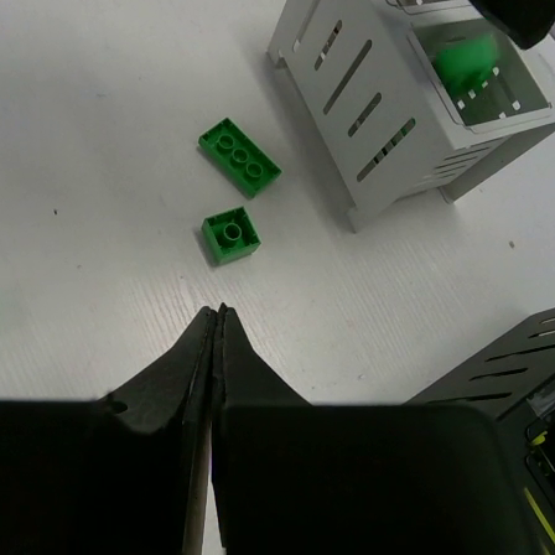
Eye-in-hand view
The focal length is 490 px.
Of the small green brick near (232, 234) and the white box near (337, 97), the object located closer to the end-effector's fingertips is the small green brick.
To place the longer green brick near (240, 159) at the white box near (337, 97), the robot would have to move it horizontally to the right in the image.
